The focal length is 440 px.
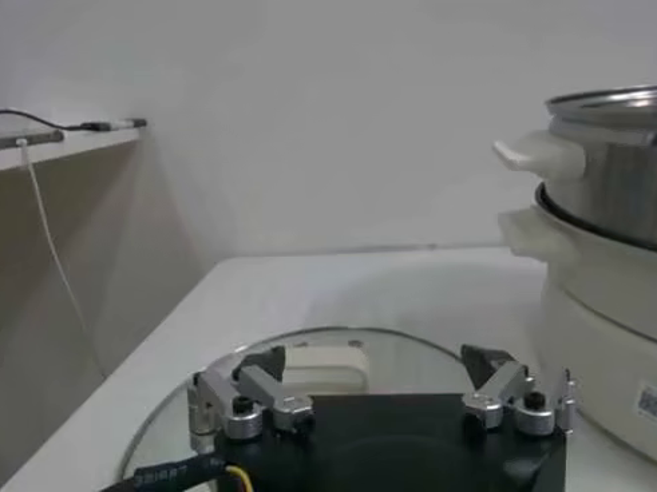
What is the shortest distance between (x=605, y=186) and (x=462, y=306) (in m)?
0.257

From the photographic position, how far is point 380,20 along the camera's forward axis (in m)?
0.560

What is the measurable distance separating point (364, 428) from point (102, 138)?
566mm

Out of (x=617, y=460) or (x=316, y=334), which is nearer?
(x=617, y=460)

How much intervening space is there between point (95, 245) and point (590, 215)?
2.402 feet

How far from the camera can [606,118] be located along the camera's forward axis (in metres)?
0.239

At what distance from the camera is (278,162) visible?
2.133 feet

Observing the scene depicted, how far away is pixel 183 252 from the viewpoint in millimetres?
728

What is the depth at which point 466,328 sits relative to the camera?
0.445m

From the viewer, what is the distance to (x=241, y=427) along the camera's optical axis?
0.150 meters

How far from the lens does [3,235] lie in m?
0.768

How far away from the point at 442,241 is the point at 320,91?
0.911 feet

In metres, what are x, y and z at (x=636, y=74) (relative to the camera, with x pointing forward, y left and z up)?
(0.528, -0.387, 0.216)

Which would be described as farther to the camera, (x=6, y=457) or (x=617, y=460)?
(x=6, y=457)

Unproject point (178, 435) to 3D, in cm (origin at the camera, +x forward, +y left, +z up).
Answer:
(34.8, 11.7, -14.8)

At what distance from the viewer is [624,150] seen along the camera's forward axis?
233mm

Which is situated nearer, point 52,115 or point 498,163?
point 498,163
